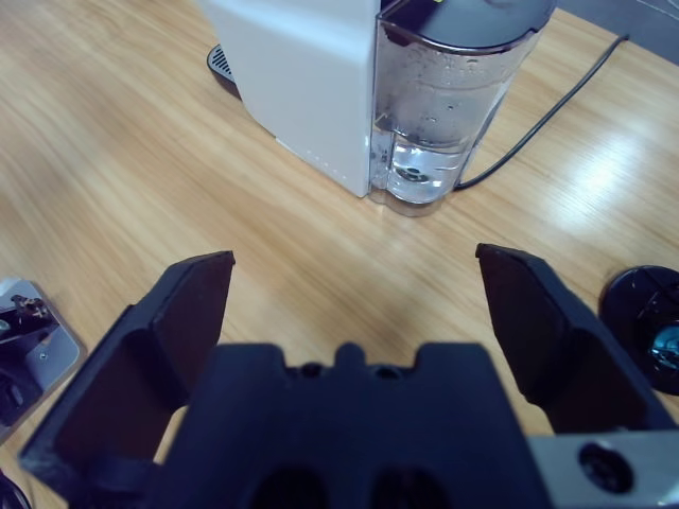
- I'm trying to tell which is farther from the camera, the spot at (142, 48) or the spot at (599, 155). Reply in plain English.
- The spot at (142, 48).
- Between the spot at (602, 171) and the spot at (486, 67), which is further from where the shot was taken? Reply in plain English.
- The spot at (602, 171) is deeper.
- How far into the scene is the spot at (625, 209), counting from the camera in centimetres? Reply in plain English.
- Approximately 31 centimetres.
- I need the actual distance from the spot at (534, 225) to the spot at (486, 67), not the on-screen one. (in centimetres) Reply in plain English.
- Best guess: 19 centimetres.
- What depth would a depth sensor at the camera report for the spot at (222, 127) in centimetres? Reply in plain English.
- 36 centimetres from the camera.
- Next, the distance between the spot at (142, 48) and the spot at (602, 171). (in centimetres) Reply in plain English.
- 59 centimetres
